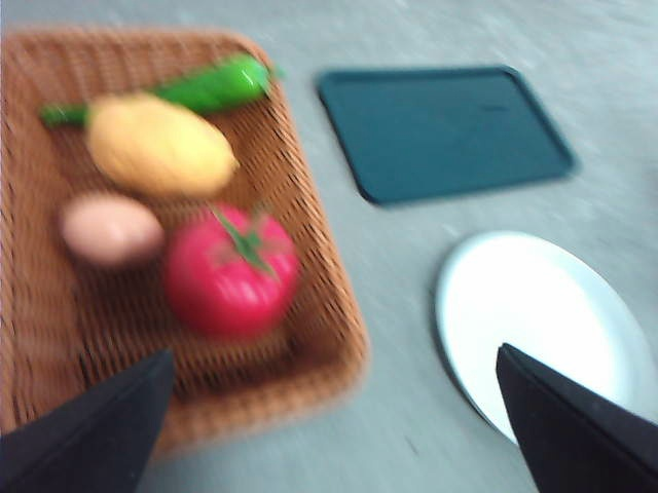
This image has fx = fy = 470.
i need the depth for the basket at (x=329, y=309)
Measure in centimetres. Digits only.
29.9
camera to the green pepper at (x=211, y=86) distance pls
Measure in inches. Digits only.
13.9
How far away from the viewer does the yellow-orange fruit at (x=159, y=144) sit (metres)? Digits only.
0.308
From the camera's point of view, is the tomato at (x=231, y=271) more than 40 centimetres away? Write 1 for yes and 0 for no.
0
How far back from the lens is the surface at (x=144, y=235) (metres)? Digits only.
0.302
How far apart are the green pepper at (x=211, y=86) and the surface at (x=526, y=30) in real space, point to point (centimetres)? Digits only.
49.1
